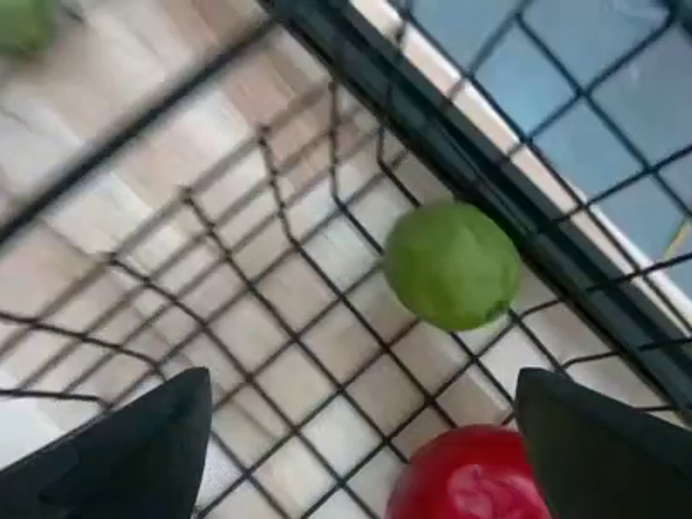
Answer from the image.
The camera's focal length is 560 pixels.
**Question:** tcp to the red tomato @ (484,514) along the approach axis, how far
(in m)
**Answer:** approx. 0.041 m

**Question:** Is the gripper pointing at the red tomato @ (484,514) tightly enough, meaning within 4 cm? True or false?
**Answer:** false

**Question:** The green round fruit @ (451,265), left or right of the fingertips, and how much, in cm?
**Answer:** right: 3.4 cm

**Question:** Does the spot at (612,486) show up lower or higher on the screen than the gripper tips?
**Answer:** lower

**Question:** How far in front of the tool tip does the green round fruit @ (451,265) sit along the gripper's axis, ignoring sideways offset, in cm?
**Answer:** approx. 9.0 cm

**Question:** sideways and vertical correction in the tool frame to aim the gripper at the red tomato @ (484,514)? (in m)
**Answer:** right: 0.039 m / down: 0.065 m

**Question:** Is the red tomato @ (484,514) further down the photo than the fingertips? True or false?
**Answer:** true

